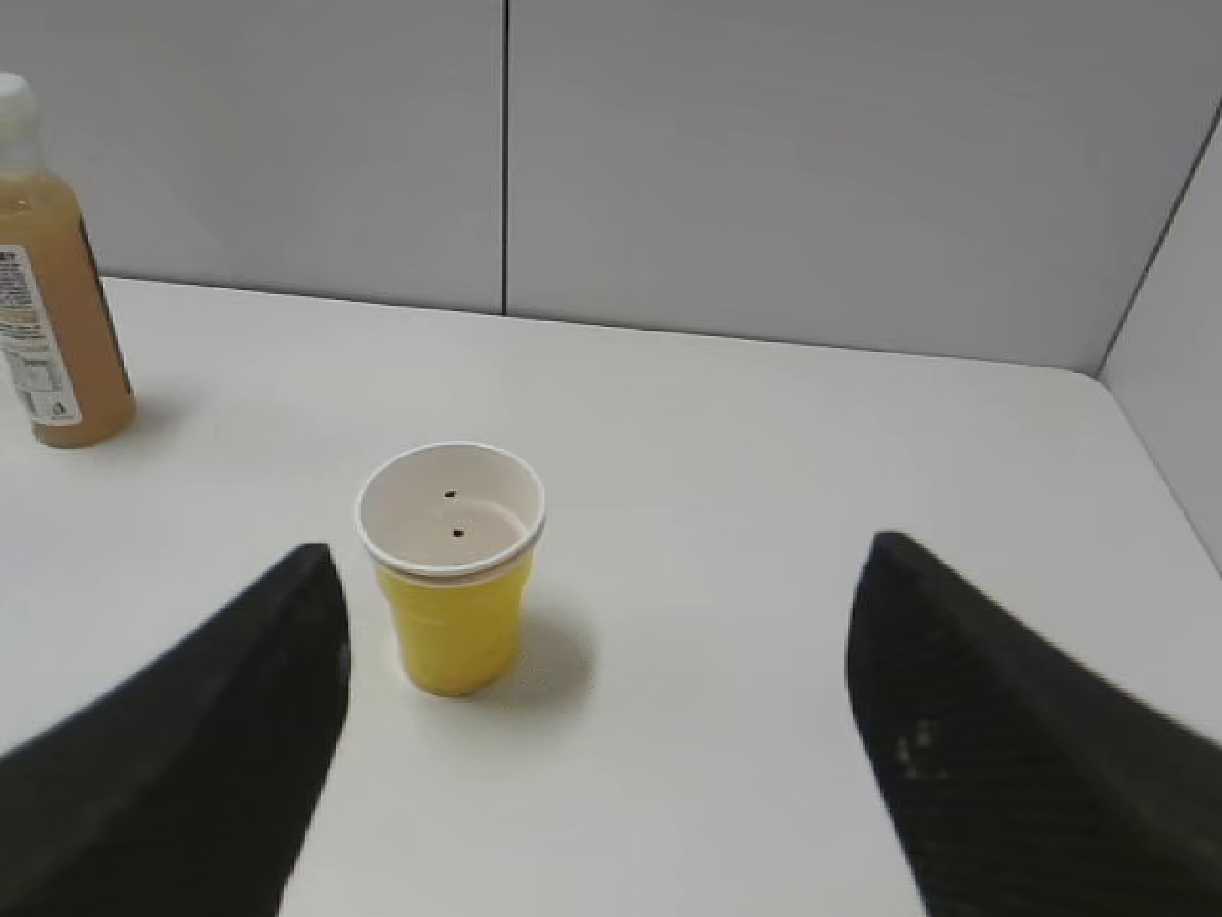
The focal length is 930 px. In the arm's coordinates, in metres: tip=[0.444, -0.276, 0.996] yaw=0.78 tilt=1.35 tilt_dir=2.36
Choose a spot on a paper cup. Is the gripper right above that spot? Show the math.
Paper cup: pixel (451, 511)
Spot straight below the gripper: below the picture
Offset right in the picture ≈ -0.060 m
Offset up in the picture ≈ 0.205 m
Picture right, in the arm's axes = (cos(yaw), sin(yaw)) = (cos(0.78), sin(0.78)) = (0.711, 0.703)
Picture up, in the arm's axes = (-sin(yaw), cos(yaw)) = (-0.703, 0.711)
Move = offset right · picture right + offset up · picture up = -0.060 · (0.711, 0.703) + 0.205 · (-0.703, 0.711) = (-0.187, 0.104) m
New position = tip + move = (0.444, -0.276) + (-0.187, 0.104) = (0.257, -0.172) m
Length of the move = √((-0.187)² + 0.104²) = 0.214 m
Lined up (within 0.02 m)? 0.214 ≥ 0.02, so no
